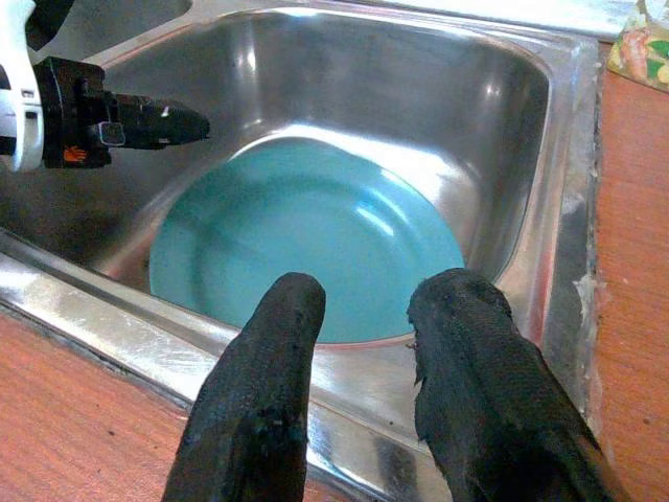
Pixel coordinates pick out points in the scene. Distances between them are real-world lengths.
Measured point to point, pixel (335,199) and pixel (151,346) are 24.5 centimeters apart.
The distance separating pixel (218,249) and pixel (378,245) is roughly 12.9 centimeters.
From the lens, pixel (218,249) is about 32.8 centimeters away.
